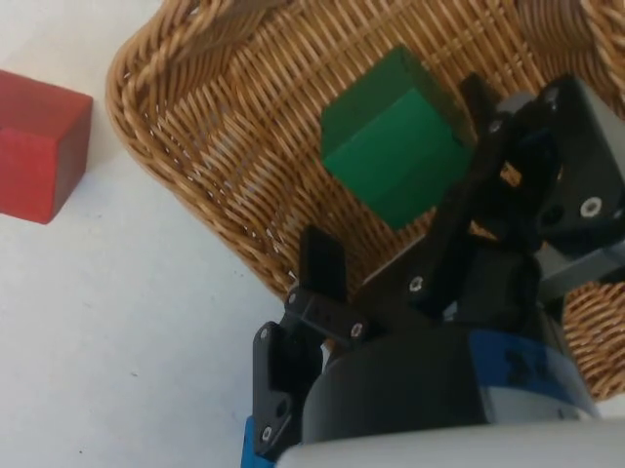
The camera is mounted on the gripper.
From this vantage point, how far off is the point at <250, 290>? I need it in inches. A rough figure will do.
15 inches
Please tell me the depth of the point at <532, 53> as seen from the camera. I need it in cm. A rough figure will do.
28 centimetres
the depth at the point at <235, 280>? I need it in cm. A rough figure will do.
38 centimetres
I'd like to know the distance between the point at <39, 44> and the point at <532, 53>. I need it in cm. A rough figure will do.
23 centimetres
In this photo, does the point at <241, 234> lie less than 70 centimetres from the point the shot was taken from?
Yes
